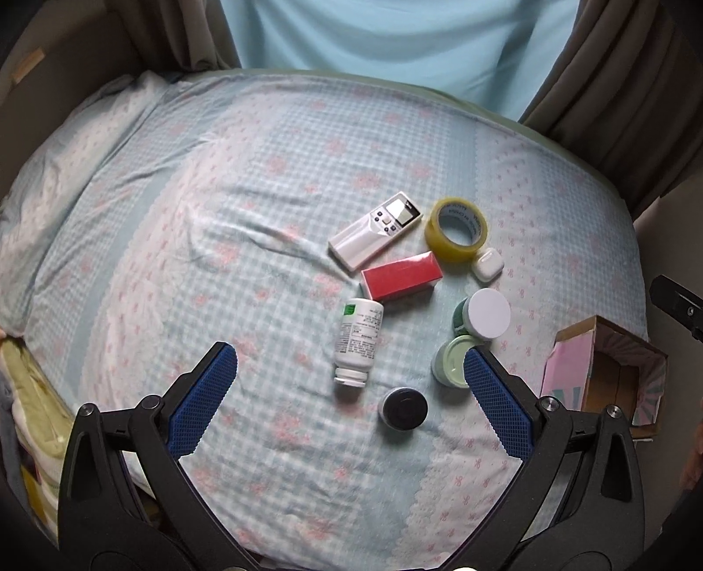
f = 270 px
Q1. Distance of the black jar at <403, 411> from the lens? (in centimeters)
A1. 27.8 centimeters.

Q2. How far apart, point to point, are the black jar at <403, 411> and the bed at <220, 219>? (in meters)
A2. 0.400 meters.

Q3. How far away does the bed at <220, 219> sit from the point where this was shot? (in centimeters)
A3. 41.6 centimeters.

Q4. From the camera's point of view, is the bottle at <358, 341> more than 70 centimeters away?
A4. No.

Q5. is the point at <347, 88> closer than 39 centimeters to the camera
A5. No.

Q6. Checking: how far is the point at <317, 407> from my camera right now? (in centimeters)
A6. 31.2 centimeters.

